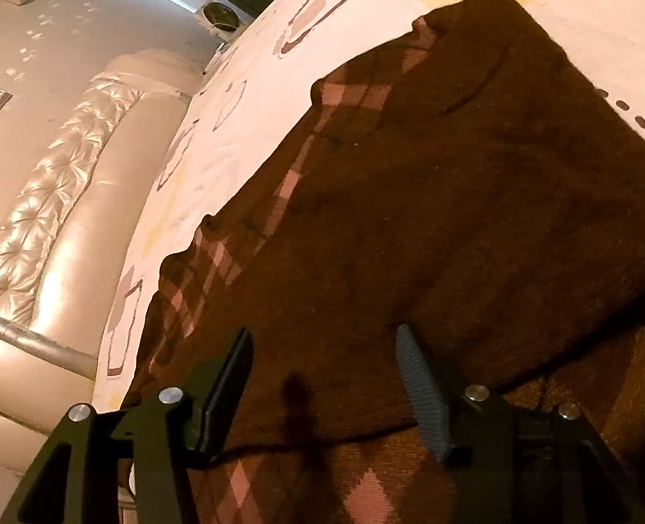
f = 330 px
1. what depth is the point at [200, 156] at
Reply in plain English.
The distance between the lens and the point at [200, 156] is 571 millimetres.
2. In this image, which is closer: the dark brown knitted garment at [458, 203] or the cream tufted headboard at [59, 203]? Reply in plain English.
In the depth comparison of the dark brown knitted garment at [458, 203] and the cream tufted headboard at [59, 203], the closer one is the dark brown knitted garment.
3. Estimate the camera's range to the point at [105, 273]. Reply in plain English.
Relative to the camera, the point at [105, 273] sits at a depth of 902 millimetres.
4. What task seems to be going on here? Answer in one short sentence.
The gripper seems to be folding or arranging a piece of clothing on a bed.
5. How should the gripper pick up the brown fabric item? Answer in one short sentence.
Pinch a fold or edge of the fabric gently between the fingers and lift slowly so it doesn't snag.
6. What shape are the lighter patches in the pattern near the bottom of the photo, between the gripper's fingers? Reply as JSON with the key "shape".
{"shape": "diamond"}
